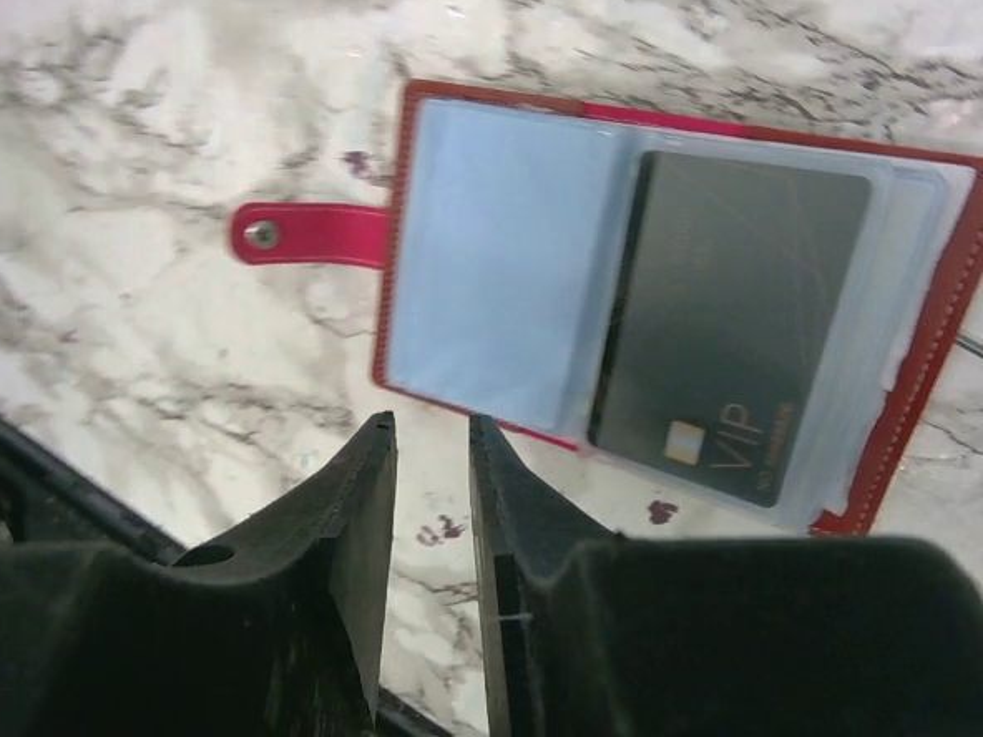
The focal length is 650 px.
Input: Suppose a half-photo thumbnail must exclude the thin dark card at (x=741, y=246). Which half, right or left, should it show?
Output: Left
Input: Which direction, right or left, do you sweep the thin dark card at (x=741, y=246) to get it closer to the gripper, as the camera sees it?
Output: Left
